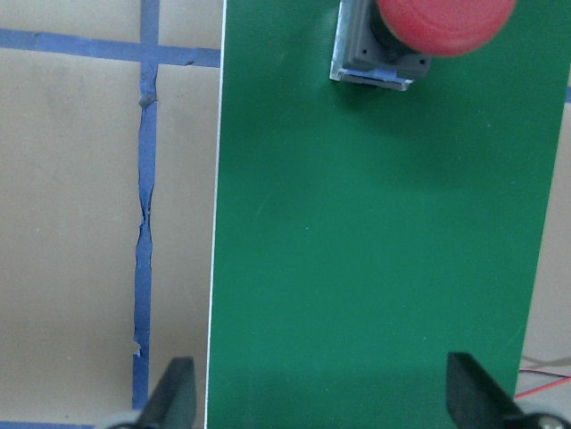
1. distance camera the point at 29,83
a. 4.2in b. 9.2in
b.
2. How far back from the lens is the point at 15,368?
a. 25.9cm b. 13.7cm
a.
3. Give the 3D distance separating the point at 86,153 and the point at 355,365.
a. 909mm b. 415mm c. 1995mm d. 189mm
d.
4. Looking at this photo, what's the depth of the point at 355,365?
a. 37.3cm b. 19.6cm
b.
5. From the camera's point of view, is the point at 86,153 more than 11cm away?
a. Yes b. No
a.
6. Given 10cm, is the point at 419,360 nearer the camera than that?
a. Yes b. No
b.
